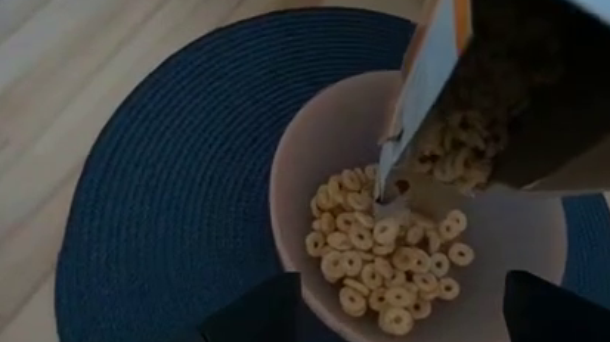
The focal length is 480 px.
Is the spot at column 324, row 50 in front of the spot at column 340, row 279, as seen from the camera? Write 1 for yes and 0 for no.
0
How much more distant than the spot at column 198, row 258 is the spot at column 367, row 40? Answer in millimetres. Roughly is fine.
94
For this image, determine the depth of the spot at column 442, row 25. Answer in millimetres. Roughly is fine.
91
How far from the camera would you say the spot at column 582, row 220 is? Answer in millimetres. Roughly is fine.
344
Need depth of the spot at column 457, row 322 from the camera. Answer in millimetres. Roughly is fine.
252
